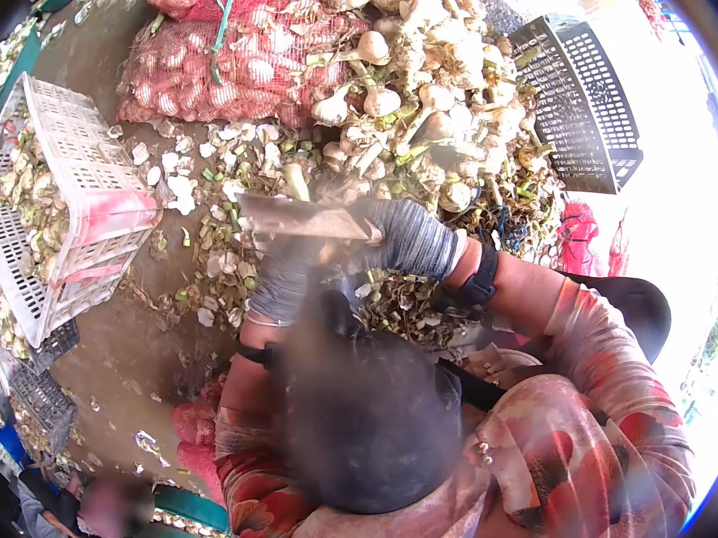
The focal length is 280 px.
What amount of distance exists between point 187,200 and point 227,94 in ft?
0.79

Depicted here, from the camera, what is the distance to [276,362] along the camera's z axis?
0.30m

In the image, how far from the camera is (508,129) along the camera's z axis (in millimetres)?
377

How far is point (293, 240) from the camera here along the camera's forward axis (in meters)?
0.32

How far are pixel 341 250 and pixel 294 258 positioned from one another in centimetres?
7.3

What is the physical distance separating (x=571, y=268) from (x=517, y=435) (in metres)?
0.72

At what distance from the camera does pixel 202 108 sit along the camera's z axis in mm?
343

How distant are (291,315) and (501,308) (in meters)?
0.24

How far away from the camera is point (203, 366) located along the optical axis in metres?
0.58

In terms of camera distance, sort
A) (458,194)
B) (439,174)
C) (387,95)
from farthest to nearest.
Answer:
(458,194) → (439,174) → (387,95)

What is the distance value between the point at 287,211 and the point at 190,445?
561mm

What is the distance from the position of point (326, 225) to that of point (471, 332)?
580 mm

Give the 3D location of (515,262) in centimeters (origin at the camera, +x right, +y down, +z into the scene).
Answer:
(17.5, -0.8, 27.3)

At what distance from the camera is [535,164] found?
0.51 m

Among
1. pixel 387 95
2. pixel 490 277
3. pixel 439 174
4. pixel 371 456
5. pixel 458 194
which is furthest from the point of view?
pixel 458 194

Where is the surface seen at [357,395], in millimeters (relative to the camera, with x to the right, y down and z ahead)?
(0, 85, 171)

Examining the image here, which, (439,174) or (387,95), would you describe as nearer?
(387,95)

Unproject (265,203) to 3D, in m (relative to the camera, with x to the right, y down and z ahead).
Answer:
(-0.078, -0.055, 0.219)

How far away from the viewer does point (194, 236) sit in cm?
50.4

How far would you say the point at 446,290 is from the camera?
0.31 metres

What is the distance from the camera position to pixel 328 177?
508mm

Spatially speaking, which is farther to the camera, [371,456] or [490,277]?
[490,277]
